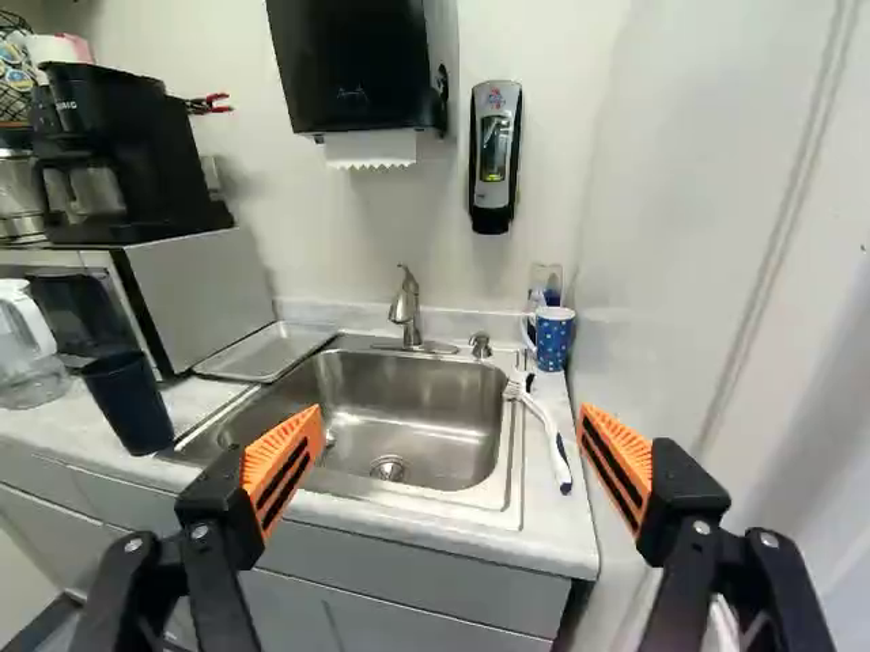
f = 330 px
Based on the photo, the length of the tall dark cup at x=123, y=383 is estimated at 182 millimeters.
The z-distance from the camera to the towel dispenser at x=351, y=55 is 562 millimeters.
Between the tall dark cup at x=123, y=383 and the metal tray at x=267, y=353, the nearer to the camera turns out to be the tall dark cup.
